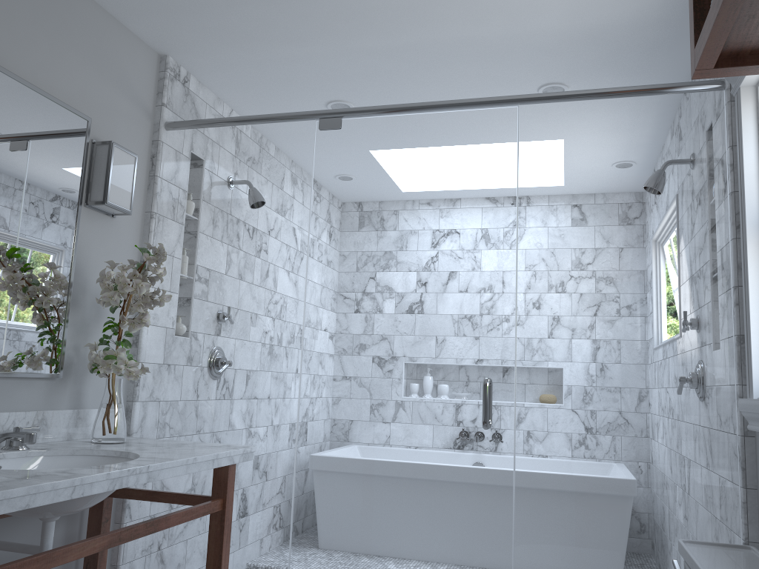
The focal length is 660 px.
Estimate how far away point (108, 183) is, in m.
2.534
